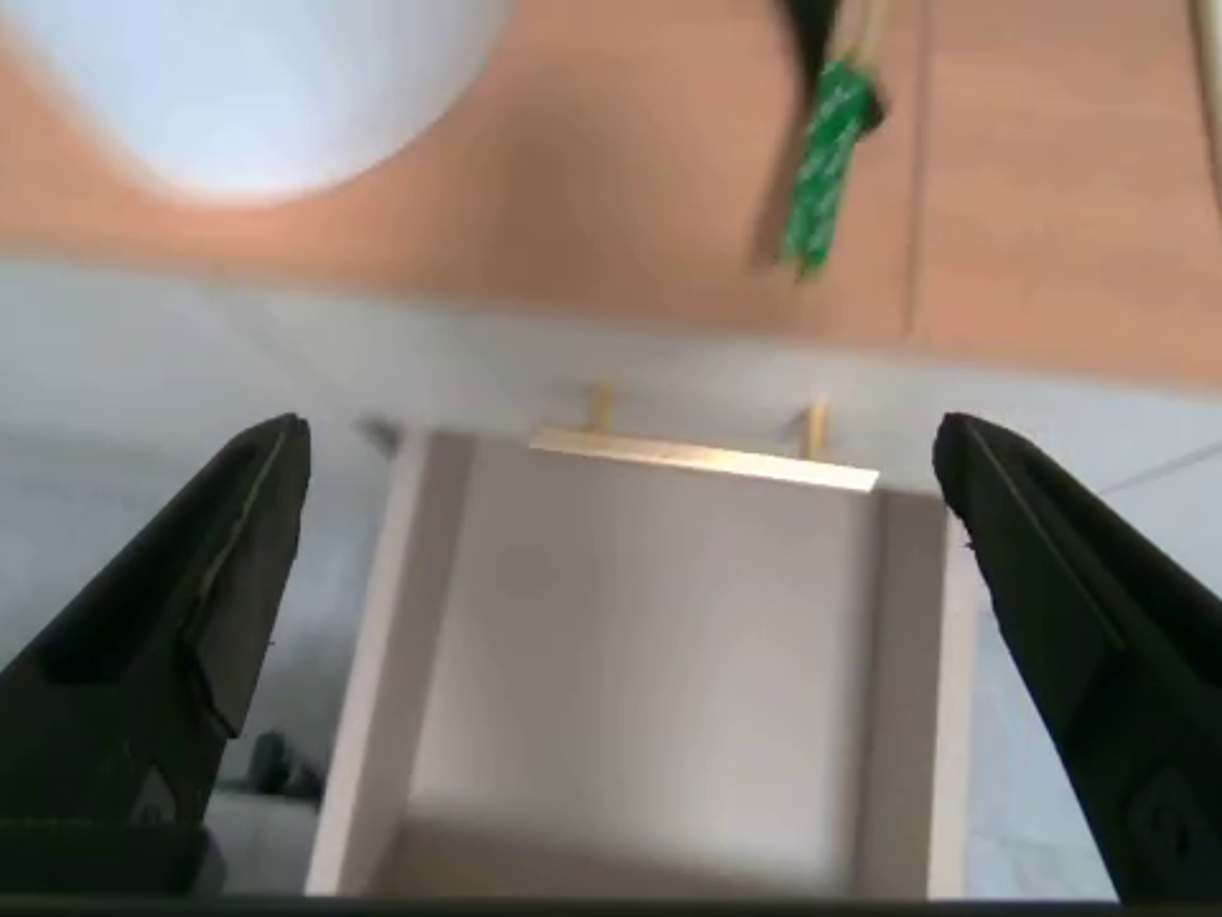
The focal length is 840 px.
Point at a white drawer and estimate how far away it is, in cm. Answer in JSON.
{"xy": [663, 671], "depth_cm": 63.4}
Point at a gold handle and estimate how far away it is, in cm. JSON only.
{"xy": [589, 441], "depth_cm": 38.5}
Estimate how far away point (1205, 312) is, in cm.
24.2
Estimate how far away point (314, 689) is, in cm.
100.8
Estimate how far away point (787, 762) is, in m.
0.603
